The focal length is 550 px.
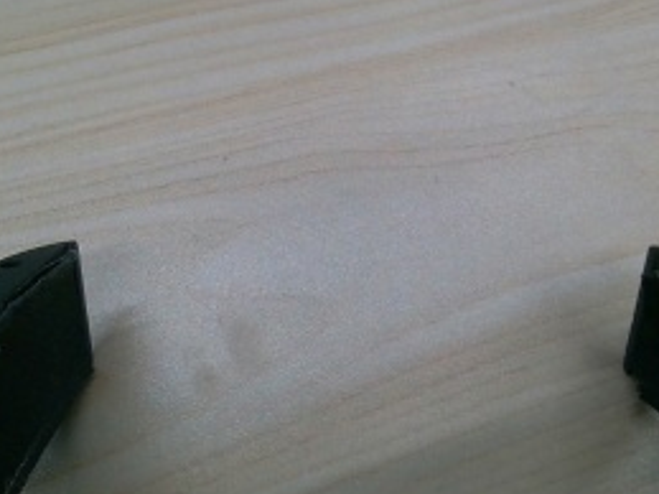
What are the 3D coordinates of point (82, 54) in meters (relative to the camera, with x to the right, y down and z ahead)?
(-0.057, -0.045, 0.125)

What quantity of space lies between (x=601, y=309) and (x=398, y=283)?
3.8 centimetres

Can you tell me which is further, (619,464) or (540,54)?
(540,54)

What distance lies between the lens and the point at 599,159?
0.12 m

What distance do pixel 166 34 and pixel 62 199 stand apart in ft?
0.16

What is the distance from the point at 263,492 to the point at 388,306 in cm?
3.8

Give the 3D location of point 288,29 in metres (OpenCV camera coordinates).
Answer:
(-0.010, -0.052, 0.130)

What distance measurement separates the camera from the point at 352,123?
119 millimetres

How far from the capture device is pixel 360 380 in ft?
0.32

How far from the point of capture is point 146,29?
0.422 ft

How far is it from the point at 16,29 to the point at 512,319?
0.13 metres

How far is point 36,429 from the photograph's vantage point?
0.07 m

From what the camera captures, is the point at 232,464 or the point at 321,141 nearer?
the point at 232,464

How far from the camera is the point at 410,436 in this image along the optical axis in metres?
0.09

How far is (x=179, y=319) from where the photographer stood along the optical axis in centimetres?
10.0

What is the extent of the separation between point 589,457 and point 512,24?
3.81 inches

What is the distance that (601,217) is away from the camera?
0.366 feet

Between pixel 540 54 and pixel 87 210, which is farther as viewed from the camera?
pixel 540 54

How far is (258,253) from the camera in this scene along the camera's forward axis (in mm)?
106

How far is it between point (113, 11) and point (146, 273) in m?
0.07

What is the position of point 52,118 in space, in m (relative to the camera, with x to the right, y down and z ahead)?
(-0.061, -0.028, 0.117)
